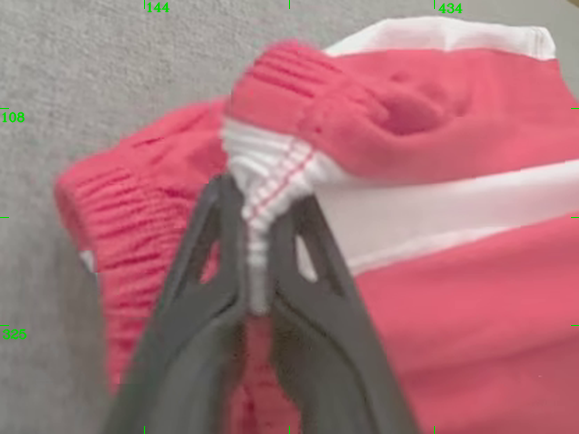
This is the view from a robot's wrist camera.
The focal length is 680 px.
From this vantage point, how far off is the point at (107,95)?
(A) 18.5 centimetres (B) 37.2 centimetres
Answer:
A
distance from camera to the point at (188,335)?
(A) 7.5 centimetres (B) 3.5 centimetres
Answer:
A
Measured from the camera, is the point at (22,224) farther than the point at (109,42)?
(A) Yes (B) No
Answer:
B
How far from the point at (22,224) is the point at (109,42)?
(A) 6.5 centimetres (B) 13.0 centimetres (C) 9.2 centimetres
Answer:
A
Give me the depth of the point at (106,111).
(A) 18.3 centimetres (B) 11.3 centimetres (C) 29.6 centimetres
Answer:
A
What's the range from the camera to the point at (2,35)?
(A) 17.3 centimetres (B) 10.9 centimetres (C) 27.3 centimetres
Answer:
A
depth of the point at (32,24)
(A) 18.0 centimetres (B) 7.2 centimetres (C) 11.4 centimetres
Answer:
A
